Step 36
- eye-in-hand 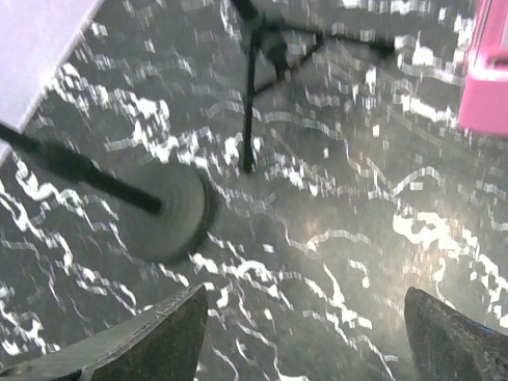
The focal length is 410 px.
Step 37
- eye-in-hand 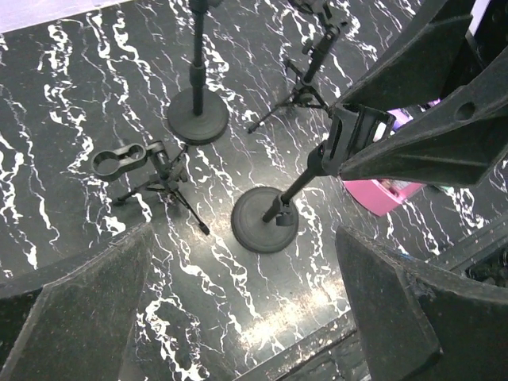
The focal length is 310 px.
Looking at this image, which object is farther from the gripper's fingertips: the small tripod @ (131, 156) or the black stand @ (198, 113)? black stand
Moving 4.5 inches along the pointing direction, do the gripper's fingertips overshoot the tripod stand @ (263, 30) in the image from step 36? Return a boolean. false
